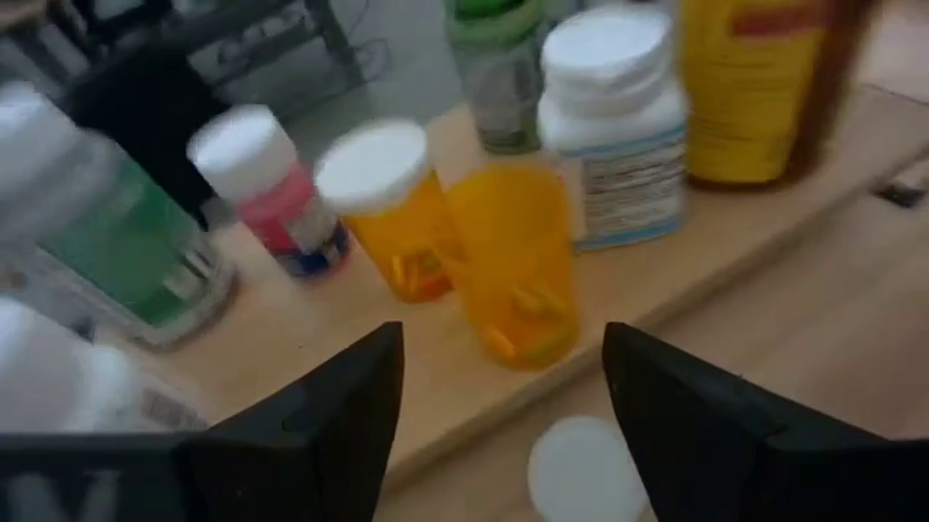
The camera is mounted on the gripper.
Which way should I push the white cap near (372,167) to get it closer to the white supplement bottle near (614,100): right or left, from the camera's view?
right

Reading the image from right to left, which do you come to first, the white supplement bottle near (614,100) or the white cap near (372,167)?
the white supplement bottle

